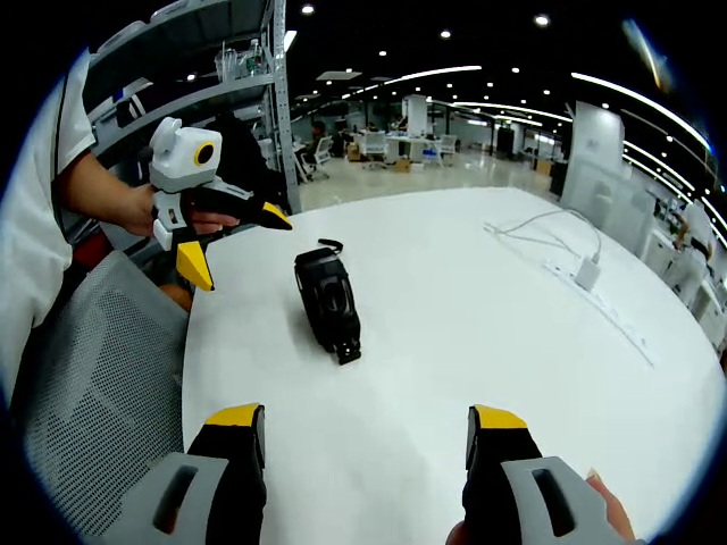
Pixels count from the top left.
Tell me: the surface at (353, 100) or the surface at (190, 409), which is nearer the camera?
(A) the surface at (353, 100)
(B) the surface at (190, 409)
B

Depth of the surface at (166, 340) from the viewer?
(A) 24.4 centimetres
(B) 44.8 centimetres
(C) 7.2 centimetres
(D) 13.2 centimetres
A

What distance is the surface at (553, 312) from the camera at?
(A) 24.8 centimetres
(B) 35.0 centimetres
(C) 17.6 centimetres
A

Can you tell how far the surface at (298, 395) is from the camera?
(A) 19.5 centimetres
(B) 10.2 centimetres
A

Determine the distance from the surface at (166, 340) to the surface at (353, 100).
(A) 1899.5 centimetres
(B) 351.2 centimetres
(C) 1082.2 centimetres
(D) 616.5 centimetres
D

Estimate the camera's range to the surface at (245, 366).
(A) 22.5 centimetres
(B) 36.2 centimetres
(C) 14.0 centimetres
A

